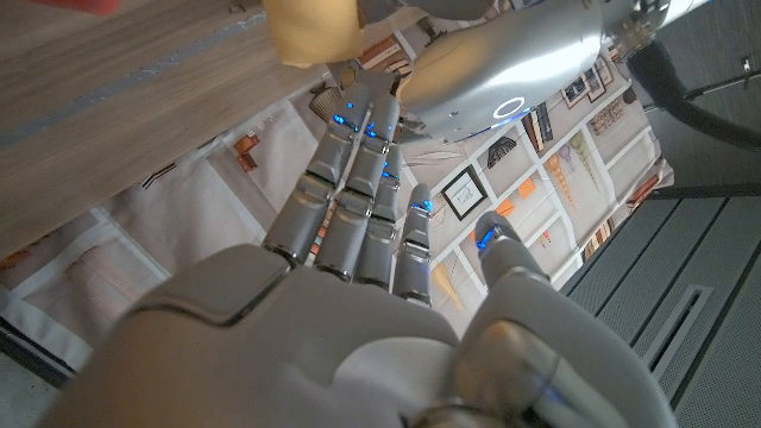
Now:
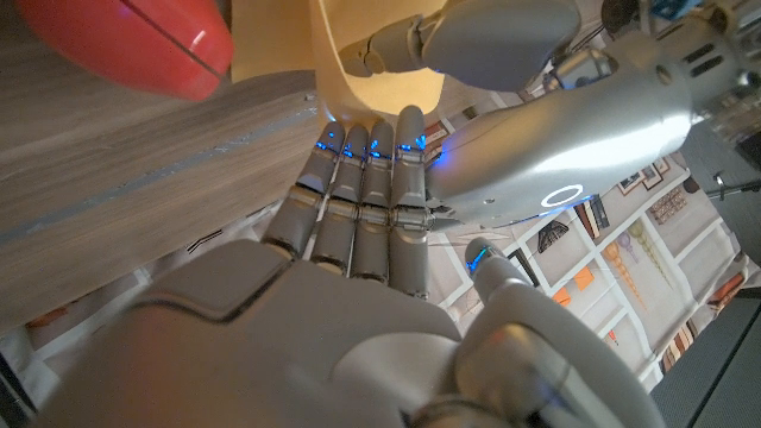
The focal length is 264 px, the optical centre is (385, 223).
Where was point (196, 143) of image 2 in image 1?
[120, 64]
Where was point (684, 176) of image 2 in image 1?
[625, 87]
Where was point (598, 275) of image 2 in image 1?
[539, 184]
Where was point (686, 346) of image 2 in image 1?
[604, 238]
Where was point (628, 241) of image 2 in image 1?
[568, 153]
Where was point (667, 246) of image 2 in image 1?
[601, 155]
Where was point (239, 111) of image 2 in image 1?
[159, 26]
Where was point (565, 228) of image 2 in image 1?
[513, 144]
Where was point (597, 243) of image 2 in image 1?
[541, 155]
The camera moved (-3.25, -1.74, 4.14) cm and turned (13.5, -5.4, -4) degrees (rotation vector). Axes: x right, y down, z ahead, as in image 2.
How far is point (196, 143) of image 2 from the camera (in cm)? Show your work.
In image 1: (120, 64)
Lens distortion: small, but non-square pixels can throw off triangulation
Estimated depth ≈ 24.2 cm
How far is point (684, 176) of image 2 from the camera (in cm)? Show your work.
In image 1: (625, 87)
Lens distortion: small, but non-square pixels can throw off triangulation
Estimated depth ≈ 81.0 cm
